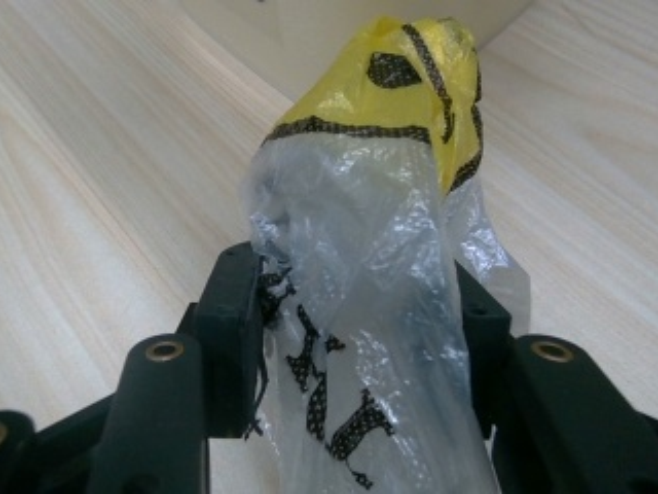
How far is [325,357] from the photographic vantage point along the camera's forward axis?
0.253 feet

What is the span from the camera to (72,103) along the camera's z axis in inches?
7.67

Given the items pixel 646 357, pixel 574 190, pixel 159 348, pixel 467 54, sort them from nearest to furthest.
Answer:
pixel 159 348
pixel 467 54
pixel 646 357
pixel 574 190

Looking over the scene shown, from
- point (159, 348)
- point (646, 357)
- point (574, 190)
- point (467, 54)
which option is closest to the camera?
point (159, 348)

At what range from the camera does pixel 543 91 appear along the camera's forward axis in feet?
0.649

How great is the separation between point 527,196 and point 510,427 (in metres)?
0.123

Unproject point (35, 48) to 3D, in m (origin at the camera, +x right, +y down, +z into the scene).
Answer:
(-0.146, -0.099, 0.210)

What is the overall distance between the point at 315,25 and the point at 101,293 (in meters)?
0.121

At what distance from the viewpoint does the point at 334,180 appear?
0.082 meters

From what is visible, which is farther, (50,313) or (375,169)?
(50,313)

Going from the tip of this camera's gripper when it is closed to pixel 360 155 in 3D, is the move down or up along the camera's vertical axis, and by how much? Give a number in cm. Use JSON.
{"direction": "up", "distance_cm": 2.3}

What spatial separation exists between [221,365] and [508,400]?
1.85 inches

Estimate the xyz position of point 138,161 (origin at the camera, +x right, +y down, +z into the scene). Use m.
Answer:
(-0.080, -0.036, 0.182)

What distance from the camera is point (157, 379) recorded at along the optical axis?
61 mm

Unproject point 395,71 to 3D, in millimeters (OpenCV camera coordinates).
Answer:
(13, -34, 87)

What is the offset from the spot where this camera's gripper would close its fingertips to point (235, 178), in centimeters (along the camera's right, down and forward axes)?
(-3.7, -3.4, 6.6)

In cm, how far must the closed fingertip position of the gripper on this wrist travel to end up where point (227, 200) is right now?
7.7

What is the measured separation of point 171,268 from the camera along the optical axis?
0.161 metres

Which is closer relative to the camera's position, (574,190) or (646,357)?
(646,357)

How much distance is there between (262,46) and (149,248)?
9.5cm

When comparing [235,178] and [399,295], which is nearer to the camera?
[399,295]

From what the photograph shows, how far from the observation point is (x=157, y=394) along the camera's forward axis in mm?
59

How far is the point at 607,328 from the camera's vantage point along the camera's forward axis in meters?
0.155

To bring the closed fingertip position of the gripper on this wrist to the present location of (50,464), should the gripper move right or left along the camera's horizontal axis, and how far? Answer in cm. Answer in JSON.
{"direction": "left", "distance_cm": 3.7}

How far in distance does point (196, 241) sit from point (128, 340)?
0.043m

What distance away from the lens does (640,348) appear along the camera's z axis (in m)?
0.152
